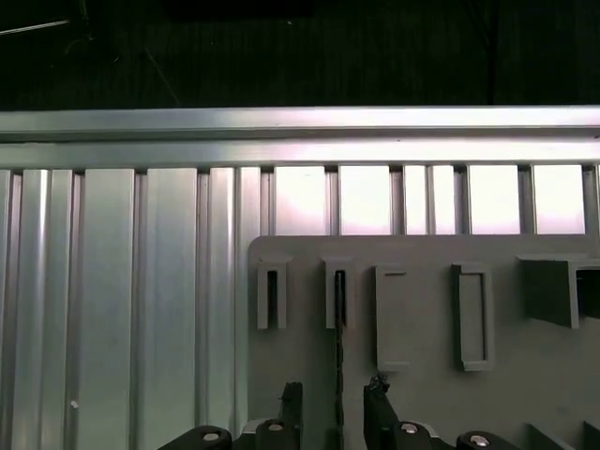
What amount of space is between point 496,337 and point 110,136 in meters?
0.26

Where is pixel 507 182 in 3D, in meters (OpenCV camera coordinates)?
(0.128, -0.029, 0.227)

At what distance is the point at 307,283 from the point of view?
0.711 feet

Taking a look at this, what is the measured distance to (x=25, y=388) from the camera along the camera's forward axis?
0.22 meters

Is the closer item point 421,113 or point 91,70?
point 421,113

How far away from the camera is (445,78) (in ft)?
3.26

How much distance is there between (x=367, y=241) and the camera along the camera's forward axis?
0.22 m

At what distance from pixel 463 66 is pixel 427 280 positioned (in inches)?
38.75

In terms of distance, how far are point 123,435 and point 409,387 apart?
172mm

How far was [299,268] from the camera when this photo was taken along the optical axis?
0.22 meters

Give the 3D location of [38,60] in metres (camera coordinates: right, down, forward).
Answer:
(-0.707, -0.456, 0.993)

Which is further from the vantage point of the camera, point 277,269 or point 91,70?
point 91,70

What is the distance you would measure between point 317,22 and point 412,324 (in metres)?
1.00

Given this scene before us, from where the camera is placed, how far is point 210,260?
0.22 m

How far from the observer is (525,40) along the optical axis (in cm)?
101.3

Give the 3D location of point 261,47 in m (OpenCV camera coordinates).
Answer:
(-0.106, -0.492, 1.000)

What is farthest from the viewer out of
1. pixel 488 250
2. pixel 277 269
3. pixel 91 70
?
pixel 91 70

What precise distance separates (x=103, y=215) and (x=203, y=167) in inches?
2.64

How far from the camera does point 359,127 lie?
226 mm

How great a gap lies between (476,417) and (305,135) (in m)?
0.20

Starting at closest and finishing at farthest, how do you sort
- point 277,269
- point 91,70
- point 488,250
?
point 277,269 < point 488,250 < point 91,70

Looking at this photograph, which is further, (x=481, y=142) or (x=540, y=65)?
(x=540, y=65)

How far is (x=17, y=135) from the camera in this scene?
22.4 centimetres
